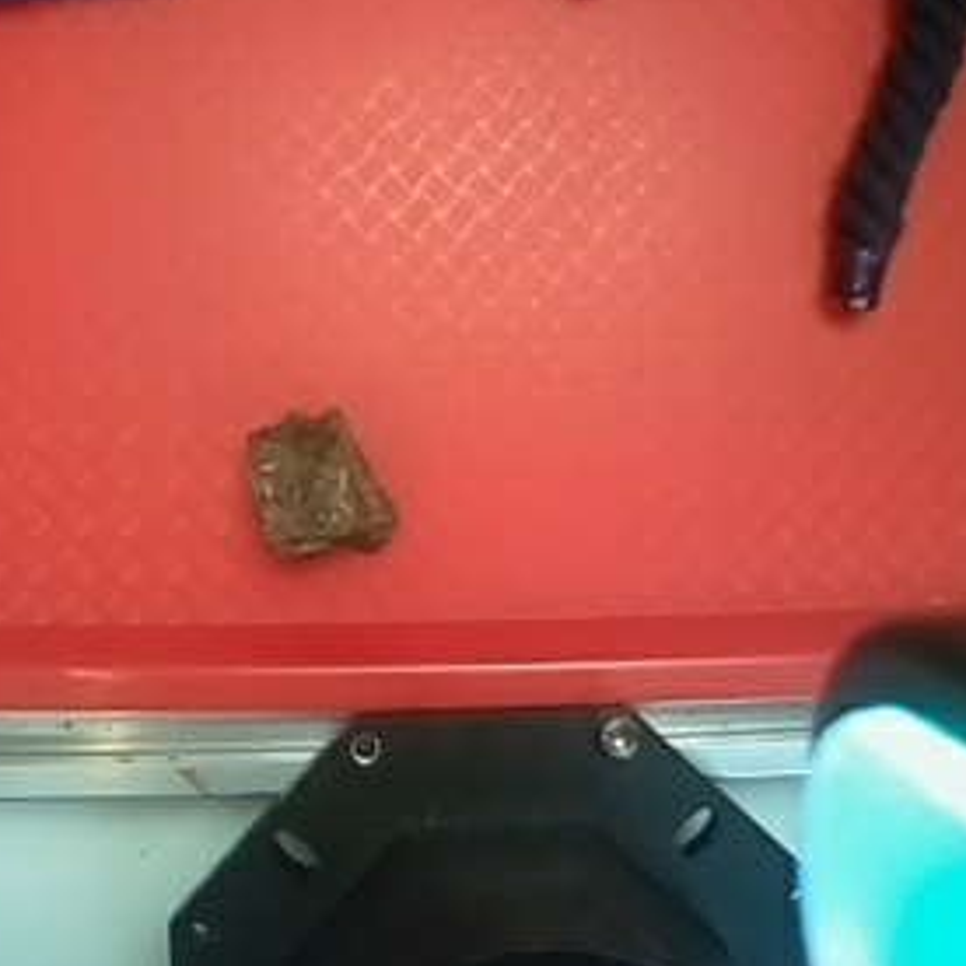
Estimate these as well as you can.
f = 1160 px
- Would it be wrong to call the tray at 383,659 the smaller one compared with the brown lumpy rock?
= yes
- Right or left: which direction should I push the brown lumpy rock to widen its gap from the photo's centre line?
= left
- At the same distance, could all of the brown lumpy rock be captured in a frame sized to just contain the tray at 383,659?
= yes
